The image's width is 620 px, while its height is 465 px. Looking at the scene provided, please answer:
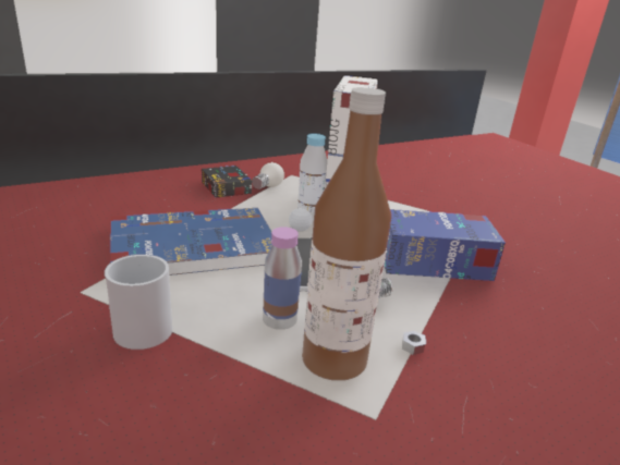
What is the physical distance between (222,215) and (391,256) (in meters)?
0.295

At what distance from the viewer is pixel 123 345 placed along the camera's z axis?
0.561 meters

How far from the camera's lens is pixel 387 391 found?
0.528 metres

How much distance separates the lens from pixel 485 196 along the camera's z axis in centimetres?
107.5

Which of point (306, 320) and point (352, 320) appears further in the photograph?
point (306, 320)

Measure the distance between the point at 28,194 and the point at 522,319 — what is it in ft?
2.781

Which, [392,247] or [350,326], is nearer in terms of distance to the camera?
[350,326]

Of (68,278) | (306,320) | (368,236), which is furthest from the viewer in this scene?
(68,278)

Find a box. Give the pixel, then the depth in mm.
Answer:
[442, 245], 724 mm

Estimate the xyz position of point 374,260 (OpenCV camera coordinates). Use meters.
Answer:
(0.062, 0.027, 0.478)

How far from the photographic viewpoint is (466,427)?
1.613 feet

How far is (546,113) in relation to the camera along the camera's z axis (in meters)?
2.020

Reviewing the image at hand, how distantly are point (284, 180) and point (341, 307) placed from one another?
0.607 meters

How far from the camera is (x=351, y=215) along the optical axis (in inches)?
17.84

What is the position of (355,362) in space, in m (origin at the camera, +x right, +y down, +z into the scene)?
(0.050, 0.140, 0.532)

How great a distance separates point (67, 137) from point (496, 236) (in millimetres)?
854

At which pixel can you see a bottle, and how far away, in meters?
(281, 280), 0.577 meters

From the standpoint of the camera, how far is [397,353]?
585 millimetres

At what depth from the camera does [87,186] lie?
3.140 ft
